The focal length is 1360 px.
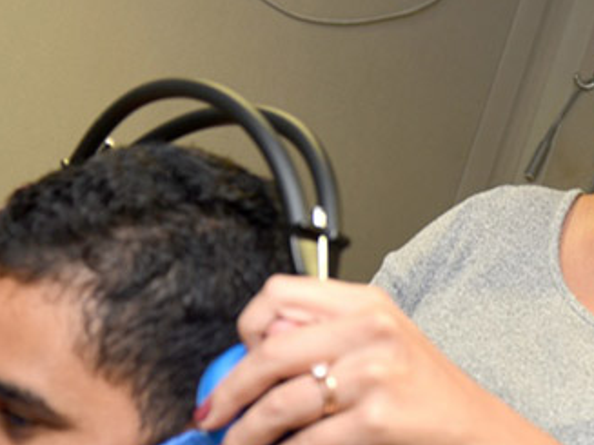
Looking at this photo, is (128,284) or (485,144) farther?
(485,144)

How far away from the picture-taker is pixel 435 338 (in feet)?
4.52

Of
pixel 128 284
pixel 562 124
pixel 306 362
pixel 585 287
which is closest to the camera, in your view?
pixel 306 362

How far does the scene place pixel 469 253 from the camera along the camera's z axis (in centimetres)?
143

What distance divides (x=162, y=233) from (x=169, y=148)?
0.09m

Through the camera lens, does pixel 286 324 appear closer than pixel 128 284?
Yes

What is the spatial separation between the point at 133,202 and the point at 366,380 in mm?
403

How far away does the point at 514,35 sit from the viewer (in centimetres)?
287

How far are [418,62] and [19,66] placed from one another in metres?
0.84

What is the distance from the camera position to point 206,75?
243 cm

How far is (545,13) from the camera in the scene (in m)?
2.91

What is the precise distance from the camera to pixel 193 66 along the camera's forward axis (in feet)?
7.86

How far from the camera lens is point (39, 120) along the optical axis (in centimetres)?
226

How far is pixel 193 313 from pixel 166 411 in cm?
8

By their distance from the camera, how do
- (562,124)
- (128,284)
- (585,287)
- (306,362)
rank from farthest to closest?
(562,124), (585,287), (128,284), (306,362)

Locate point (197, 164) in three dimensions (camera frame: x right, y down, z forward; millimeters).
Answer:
(-78, -46, 1092)

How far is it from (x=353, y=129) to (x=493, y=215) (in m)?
1.21

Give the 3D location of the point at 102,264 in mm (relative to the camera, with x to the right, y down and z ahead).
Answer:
(-144, 31, 1031)

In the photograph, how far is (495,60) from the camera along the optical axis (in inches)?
112

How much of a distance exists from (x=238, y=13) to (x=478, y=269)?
45.3 inches

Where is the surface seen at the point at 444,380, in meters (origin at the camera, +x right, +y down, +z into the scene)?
(0.08, 0.08, 0.72)

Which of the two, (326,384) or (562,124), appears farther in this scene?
(562,124)

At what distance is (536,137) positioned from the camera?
2.94 metres
